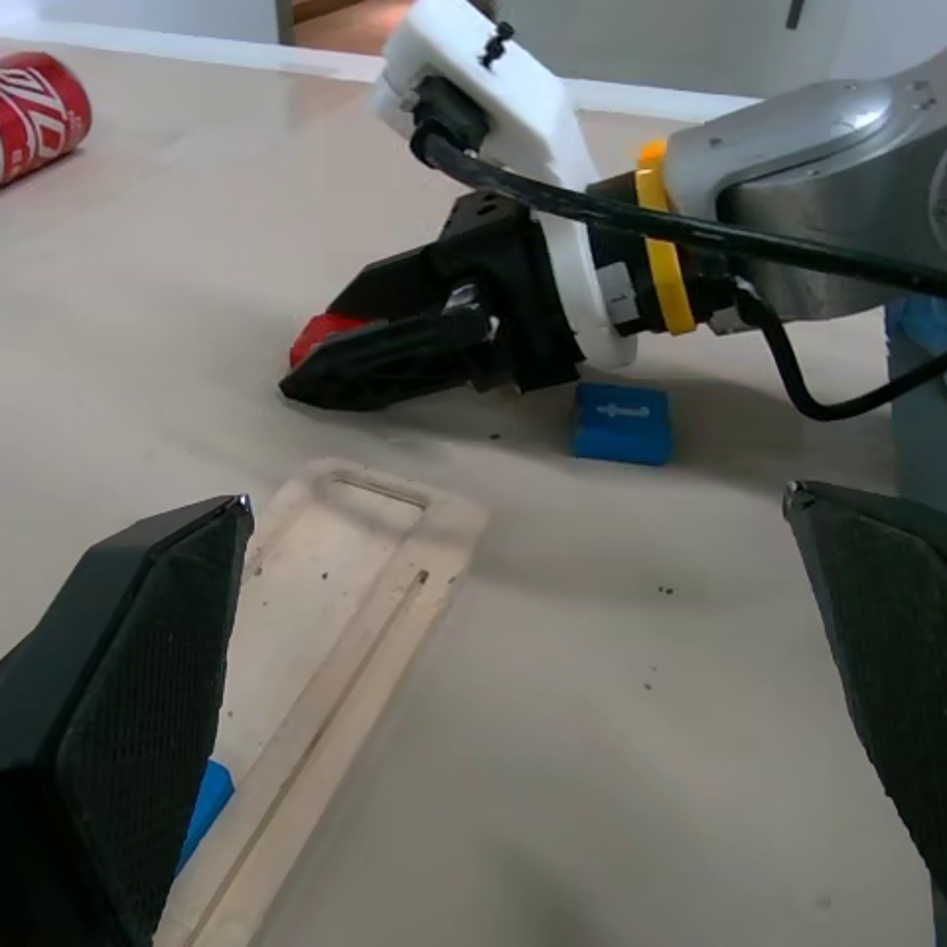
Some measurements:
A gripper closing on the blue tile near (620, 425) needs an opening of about 3.1 cm.
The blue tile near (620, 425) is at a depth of 24.8 cm.
